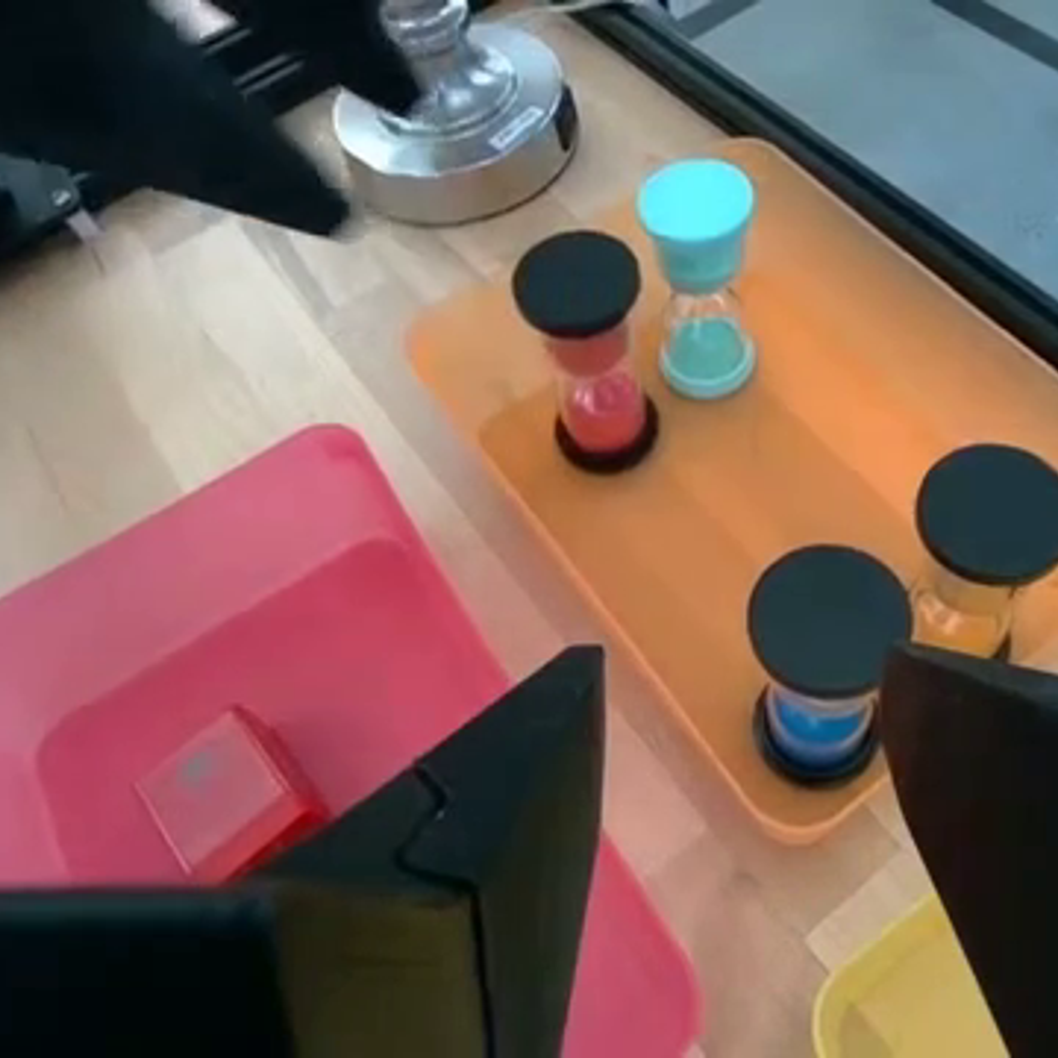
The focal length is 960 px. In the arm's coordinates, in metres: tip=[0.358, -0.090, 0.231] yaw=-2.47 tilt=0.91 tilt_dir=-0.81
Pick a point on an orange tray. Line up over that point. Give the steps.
Orange tray: pixel (1024, 383)
Spot straight below the gripper: (786, 963)
Offset right in the image ≈ 0.119 m
Offset up in the image ≈ 0.233 m
Image right, in the arm's axes = (cos(yaw), sin(yaw)) = (cos(-2.47), sin(-2.47)) = (-0.783, -0.622)
Image up, in the arm's axes = (-sin(yaw), cos(yaw)) = (0.622, -0.783)
Move = offset right · image right + offset up · image up = 0.119 · (-0.783, -0.622) + 0.233 · (0.622, -0.783) = (0.052, -0.256) m
New position = tip + move = (0.358, -0.090) + (0.052, -0.256) = (0.410, -0.346) m
Length of the move = √(0.052² + (-0.256)²) = 0.261 m
Already lined up (within 0.02 m)? 0.261 ≥ 0.02, so no
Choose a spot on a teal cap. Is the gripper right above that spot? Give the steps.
Teal cap: pixel (695, 213)
Spot straight below the gripper: (786, 963)
Offset right in the image ≈ -0.019 m
Offset up in the image ≈ 0.248 m
Image right, in the arm's axes = (cos(yaw), sin(yaw)) = (cos(-2.47), sin(-2.47)) = (-0.783, -0.622)
Image up, in the arm's axes = (-sin(yaw), cos(yaw)) = (0.622, -0.783)
Move = offset right · image right + offset up · image up = -0.019 · (-0.783, -0.622) + 0.248 · (0.622, -0.783) = (0.169, -0.182) m
New position = tip + move = (0.358, -0.090) + (0.169, -0.182) = (0.527, -0.272) m
Length of the move = √(0.169² + (-0.182)²) = 0.248 m
Lined up (within 0.02 m)? 0.248 ≥ 0.02, so no
